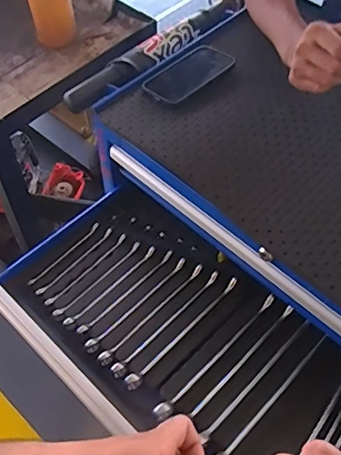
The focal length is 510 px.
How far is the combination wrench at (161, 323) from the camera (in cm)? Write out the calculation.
Edges: (114, 376), (222, 276)
Actual size parallel to the image plane ≈ 21.4 cm
Apparent size = √((222 - 114)² + (376 - 276)²) = 147 px
Distance from the camera = focal length × actual size / apparent size = 510 × 21.4 / 147 = 74.2 cm
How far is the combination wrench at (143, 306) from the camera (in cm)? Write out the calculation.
Edges: (88, 352), (186, 259)
Actual size parallel to the image plane ≈ 20.1 cm
Apparent size = √((186 - 88)² + (352 - 259)²) = 135 px
Distance from the camera = focal length × actual size / apparent size = 510 × 20.1 / 135 = 75.9 cm
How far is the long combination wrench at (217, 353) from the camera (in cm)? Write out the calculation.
Edges: (171, 404), (277, 299)
Actual size parallel to the image plane ≈ 20.7 cm
Apparent size = √((277 - 171)² + (404 - 299)²) = 149 px
Distance from the camera = focal length × actual size / apparent size = 510 × 20.7 / 149 = 70.9 cm
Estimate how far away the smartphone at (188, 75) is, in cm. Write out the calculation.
Edges: (153, 98), (223, 52)
Actual size parallel to the image plane ≈ 13.1 cm
Apparent size = √((223 - 153)² + (98 - 52)²) = 84 px
Distance from the camera = focal length × actual size / apparent size = 510 × 13.1 / 84 = 79.5 cm
